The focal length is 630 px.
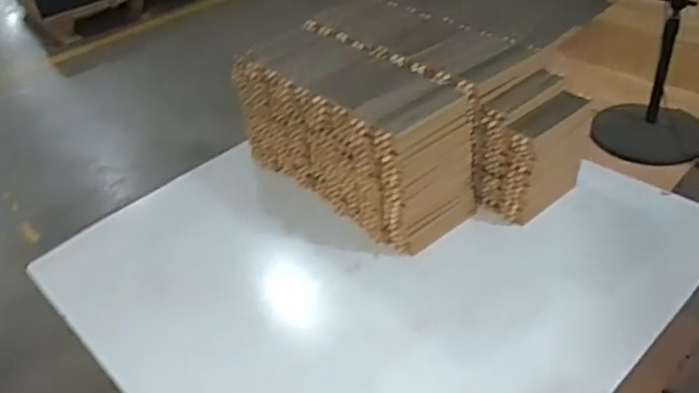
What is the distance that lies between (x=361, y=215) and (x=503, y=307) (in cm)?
40.0

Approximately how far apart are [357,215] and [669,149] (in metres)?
1.483

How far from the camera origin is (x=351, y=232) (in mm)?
1467

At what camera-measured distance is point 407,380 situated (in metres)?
1.087

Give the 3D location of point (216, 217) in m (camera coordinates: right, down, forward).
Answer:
(-0.340, 0.053, 1.602)

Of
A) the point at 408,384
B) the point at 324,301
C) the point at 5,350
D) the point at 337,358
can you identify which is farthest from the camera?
the point at 5,350

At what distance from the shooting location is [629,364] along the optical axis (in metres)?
1.118

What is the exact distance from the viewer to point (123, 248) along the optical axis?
1.548 m

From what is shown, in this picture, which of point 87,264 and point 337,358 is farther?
point 87,264

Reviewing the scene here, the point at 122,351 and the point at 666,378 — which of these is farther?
the point at 666,378

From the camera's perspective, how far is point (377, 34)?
1539 millimetres

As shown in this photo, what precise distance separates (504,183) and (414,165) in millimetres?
268

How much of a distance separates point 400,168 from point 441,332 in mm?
333

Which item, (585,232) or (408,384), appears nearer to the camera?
(408,384)

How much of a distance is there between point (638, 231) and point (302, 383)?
2.701 ft

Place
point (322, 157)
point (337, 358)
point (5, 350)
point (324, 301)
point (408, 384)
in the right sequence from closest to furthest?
point (408, 384)
point (337, 358)
point (324, 301)
point (322, 157)
point (5, 350)

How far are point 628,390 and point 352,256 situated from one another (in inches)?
26.55

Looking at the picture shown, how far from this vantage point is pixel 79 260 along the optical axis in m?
1.515

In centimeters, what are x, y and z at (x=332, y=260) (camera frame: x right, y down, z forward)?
(-3.8, 14.4, 141.6)

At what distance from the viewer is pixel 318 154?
1463 mm

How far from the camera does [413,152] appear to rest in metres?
1.250

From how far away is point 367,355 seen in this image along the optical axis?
1171mm

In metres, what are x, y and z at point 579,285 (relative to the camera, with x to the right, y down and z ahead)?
(0.459, 0.178, 1.255)
